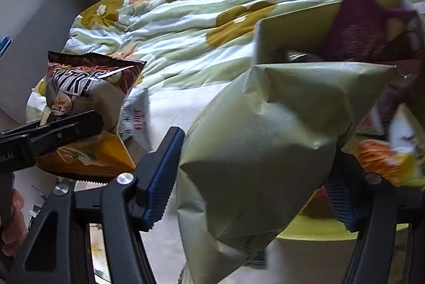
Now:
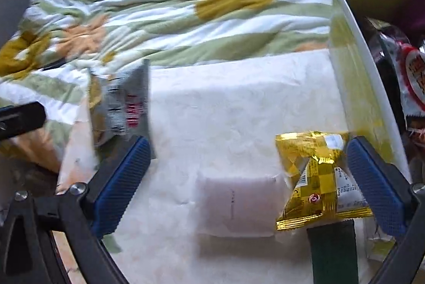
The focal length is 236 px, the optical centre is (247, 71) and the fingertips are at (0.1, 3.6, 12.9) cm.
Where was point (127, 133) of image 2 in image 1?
[135, 134]
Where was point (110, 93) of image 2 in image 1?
[124, 109]
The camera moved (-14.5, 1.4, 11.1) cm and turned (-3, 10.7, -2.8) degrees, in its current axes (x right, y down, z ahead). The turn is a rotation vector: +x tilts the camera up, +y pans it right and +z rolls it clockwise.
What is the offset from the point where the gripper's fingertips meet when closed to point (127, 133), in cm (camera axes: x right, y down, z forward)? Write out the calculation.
In image 1: (135, 134)
Lens distortion: too large to triangulate
Estimated depth ≈ 24.0 cm
Right of the camera ≈ -13.8 cm
Down from the camera ≈ 7.1 cm
Offset = (right, down, depth) - fingertips = (-13.8, 7.1, 24.0) - (0.1, 3.6, 12.9) = (-13.9, 3.5, 11.1) cm
Between the fingers? no
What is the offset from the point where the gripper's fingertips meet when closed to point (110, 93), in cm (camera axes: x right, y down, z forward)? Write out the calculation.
In image 1: (124, 109)
Lens distortion: too large to triangulate
Estimated depth ≈ 24.2 cm
Right of the camera ≈ -16.1 cm
Down from the camera ≈ 2.5 cm
Offset = (right, down, depth) - fingertips = (-16.1, 2.5, 24.2) - (0.1, 3.6, 12.9) = (-16.2, -1.1, 11.3) cm
Between the fingers? no
